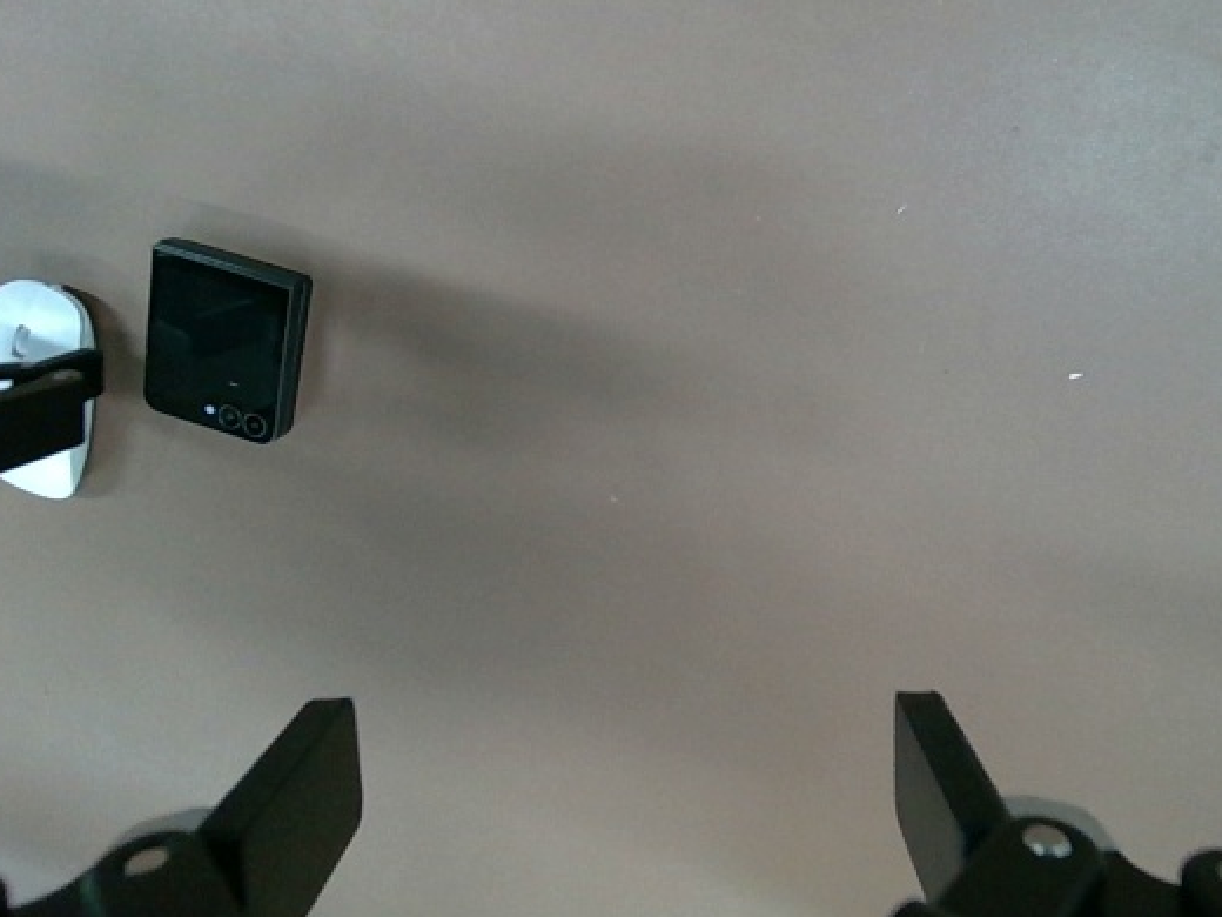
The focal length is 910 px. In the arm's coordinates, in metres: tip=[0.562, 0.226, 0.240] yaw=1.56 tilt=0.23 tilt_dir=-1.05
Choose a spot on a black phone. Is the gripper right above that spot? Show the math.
Black phone: pixel (229, 311)
Where the gripper would land: (765, 390)
Offset right in the image ≈ -0.244 m
Offset up in the image ≈ 0.034 m
Image right, in the arm's axes = (cos(yaw), sin(yaw)) = (cos(1.56), sin(1.56)) = (0.011, 1.000)
Image up, in the arm's axes = (-sin(yaw), cos(yaw)) = (-1.000, 0.011)
Move = offset right × image right + offset up × image up = -0.244 × (0.011, 1.000) + 0.034 × (-1.000, 0.011) = (-0.037, -0.244) m
New position = tip + move = (0.562, 0.226) + (-0.037, -0.244) = (0.525, -0.018) m
Length of the move = √((-0.037)² + (-0.244)²) = 0.247 m
Lined up (within 0.02 m)? 0.247 ≥ 0.02, so no
